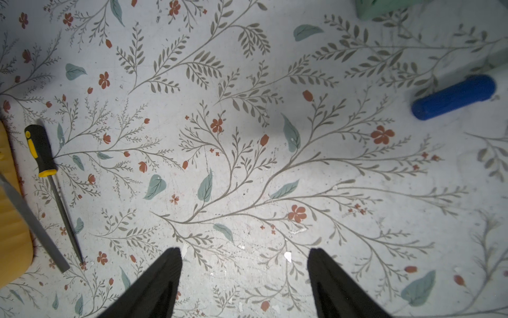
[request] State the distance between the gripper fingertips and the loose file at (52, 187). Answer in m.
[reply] Around 0.286 m to the loose file at (52, 187).
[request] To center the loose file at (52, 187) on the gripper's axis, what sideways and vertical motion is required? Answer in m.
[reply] Shift 0.253 m left and 0.050 m down.
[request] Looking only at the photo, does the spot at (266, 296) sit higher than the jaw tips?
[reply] No.
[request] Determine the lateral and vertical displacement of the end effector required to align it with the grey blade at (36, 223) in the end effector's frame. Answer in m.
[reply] It's 0.295 m left and 0.102 m down in the gripper's frame.
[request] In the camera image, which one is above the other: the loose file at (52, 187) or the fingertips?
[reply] In the camera image, the loose file at (52, 187) is above the fingertips.
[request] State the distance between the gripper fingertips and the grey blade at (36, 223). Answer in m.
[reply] Around 0.333 m to the grey blade at (36, 223).
